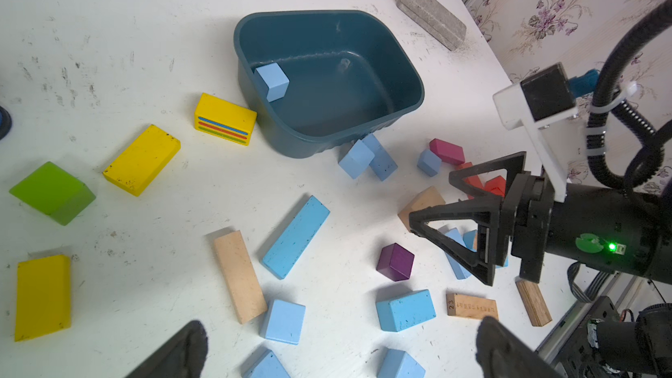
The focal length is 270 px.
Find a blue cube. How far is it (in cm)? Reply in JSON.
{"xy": [281, 327], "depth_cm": 23.7}
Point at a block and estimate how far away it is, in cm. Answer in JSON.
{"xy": [48, 190], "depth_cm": 20.3}
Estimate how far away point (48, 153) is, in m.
0.235
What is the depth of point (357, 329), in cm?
29.3
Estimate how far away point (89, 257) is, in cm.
22.1
